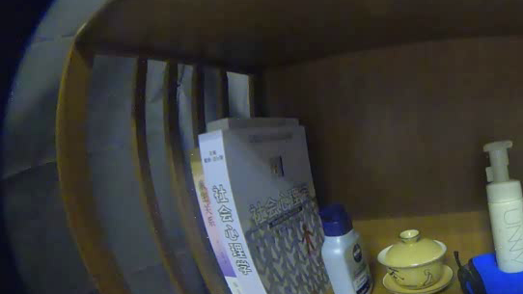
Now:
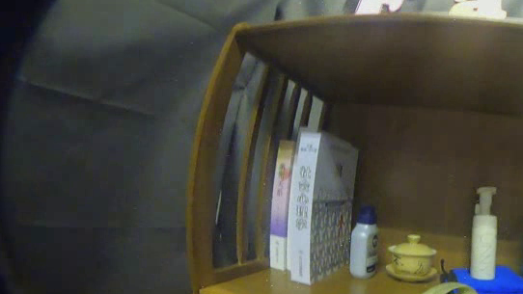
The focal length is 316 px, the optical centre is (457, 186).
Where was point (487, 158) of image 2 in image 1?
[488, 99]
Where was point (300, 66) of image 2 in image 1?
[186, 41]
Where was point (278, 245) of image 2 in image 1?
[237, 287]
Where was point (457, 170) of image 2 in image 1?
[449, 123]
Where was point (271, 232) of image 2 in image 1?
[223, 273]
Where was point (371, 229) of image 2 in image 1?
[346, 241]
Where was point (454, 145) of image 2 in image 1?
[436, 89]
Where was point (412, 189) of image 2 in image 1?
[393, 161]
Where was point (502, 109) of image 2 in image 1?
[493, 27]
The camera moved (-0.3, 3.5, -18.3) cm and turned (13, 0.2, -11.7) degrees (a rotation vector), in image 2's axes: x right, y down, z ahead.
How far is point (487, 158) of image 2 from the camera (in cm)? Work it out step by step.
Same point in image 1: (488, 99)
Lens distortion: too large to triangulate
Depth ≈ 61.9 cm
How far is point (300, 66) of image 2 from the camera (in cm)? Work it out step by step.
Same point in image 1: (186, 41)
Lens distortion: too large to triangulate
Depth ≈ 39.9 cm
